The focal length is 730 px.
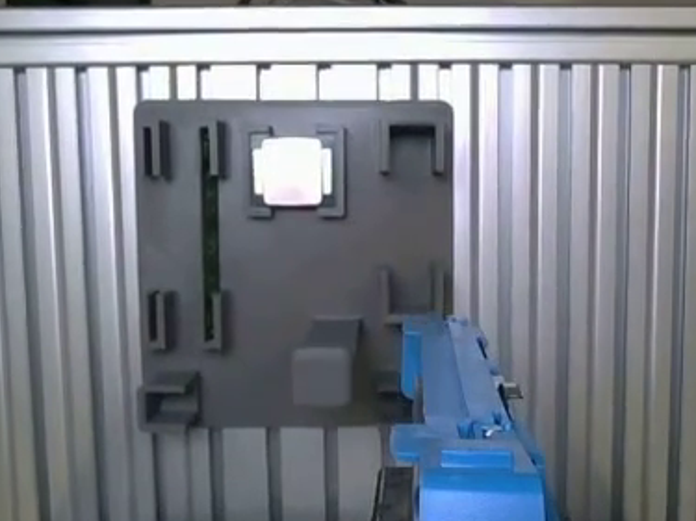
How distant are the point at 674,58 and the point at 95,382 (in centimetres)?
44.4

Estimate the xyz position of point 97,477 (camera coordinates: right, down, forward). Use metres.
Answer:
(-0.170, 0.148, 0.507)

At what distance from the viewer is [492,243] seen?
1.577 feet

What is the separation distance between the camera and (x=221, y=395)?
0.490 meters

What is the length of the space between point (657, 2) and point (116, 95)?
1099 mm

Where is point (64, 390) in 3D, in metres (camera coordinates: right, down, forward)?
(-0.191, 0.088, 0.503)

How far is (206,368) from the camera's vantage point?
1.603 feet

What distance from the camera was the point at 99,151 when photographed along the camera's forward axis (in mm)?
488

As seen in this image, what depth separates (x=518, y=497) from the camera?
101 millimetres

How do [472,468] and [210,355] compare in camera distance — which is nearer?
[472,468]

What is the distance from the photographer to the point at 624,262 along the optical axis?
480 millimetres

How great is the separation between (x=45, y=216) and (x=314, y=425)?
22.6cm

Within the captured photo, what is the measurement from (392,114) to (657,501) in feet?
1.060

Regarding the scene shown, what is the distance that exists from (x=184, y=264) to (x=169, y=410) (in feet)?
0.310

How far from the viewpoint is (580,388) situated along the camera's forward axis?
486 mm

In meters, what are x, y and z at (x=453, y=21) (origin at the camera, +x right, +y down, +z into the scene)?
(0.069, -0.156, 0.469)

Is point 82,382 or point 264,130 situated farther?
point 82,382

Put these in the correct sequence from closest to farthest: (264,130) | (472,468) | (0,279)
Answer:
(472,468) < (264,130) < (0,279)

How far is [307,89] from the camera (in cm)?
47.7

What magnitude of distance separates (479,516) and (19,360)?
1.538ft

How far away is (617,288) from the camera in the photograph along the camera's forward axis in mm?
481

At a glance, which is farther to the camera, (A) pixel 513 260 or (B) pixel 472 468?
(A) pixel 513 260

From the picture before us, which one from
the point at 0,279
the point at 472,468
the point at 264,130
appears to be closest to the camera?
the point at 472,468
